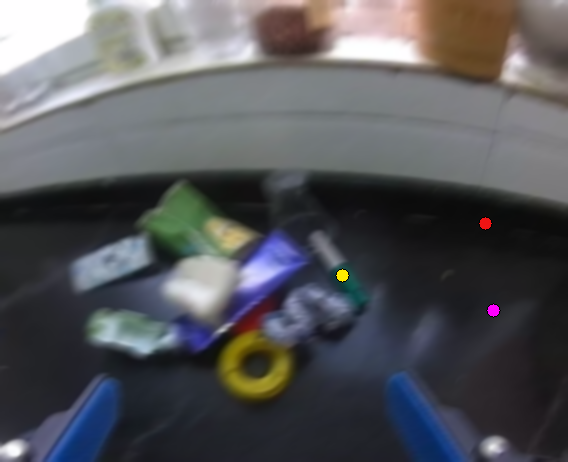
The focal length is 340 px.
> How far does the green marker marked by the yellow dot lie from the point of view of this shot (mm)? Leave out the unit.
312
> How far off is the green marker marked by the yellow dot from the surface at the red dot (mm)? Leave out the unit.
195
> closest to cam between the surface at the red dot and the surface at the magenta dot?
surface at the magenta dot
